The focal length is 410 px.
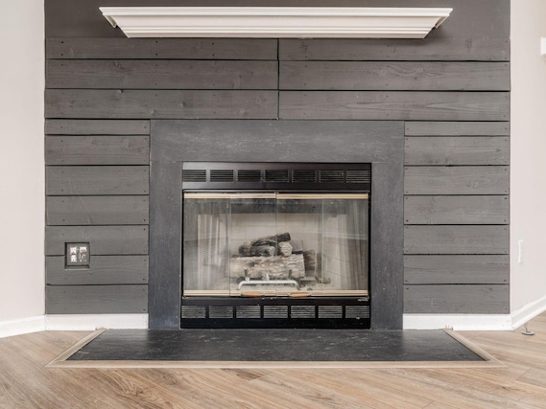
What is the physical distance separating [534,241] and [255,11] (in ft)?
6.96

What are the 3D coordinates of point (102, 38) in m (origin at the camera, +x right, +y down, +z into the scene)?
(-0.92, -0.89, 2.23)

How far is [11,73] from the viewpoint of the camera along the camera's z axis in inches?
84.7

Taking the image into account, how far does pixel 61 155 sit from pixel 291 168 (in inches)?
48.7

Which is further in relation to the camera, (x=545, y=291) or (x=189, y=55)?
(x=545, y=291)

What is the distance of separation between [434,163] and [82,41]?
6.61ft

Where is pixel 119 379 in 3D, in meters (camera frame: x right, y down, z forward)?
(-0.60, 0.69, 1.62)

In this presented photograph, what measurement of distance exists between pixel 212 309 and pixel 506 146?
1834 millimetres

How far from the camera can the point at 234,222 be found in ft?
7.49

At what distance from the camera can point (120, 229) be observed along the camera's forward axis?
2247 mm

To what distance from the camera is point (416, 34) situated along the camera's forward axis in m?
2.15

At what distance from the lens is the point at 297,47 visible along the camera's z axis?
7.34 ft

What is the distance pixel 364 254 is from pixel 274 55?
3.92ft

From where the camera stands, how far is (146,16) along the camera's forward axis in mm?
2034

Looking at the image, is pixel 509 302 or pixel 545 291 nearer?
pixel 509 302

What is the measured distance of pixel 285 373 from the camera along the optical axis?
1681 millimetres

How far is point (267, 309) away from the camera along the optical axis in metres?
2.25

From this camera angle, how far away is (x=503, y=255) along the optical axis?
7.42 feet

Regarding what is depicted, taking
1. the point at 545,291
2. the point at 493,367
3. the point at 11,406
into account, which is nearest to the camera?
the point at 11,406

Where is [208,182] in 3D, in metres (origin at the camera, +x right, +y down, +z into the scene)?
(-0.35, -0.12, 2.26)

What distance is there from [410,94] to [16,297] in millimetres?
2360

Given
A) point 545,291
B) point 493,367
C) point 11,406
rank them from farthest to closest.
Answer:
point 545,291, point 493,367, point 11,406

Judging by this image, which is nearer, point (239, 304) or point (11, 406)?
point (11, 406)
